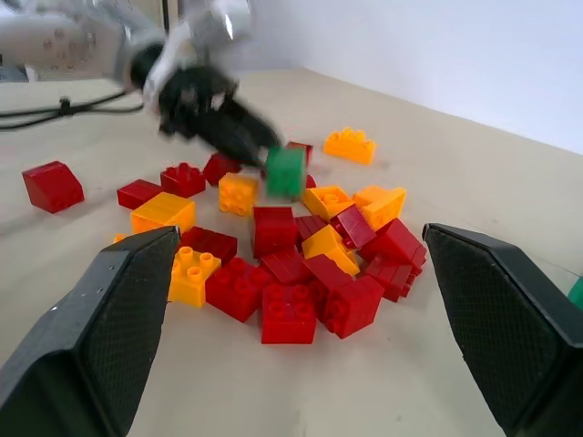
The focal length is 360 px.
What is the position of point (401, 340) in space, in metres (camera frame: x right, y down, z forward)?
(0.070, 0.077, 0.220)

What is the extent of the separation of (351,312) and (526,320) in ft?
0.498

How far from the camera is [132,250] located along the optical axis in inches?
2.94

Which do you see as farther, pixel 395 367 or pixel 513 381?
pixel 395 367

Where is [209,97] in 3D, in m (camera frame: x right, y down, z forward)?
(-0.062, -0.095, 0.290)

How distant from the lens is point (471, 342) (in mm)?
79

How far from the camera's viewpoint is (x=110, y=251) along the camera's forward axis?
7.5 cm

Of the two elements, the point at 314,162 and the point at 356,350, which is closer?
the point at 356,350

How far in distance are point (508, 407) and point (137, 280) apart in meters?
0.077

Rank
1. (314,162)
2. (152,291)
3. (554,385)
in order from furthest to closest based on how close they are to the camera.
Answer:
(314,162)
(152,291)
(554,385)

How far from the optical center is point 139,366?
0.244ft

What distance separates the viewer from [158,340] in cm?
8.6

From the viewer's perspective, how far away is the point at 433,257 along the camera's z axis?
9.9 cm

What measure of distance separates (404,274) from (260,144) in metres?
0.155

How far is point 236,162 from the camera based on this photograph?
0.981 feet

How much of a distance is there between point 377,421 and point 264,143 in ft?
0.721

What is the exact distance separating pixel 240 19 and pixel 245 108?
80 millimetres

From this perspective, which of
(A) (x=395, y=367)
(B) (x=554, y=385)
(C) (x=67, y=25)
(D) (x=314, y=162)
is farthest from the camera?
(D) (x=314, y=162)

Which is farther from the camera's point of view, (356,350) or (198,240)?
(198,240)

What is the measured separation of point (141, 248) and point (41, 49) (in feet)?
0.874

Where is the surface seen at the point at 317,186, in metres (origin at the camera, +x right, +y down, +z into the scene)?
(0.033, -0.031, 0.386)

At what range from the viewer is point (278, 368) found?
0.196 meters

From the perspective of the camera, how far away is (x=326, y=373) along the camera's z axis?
19.6cm
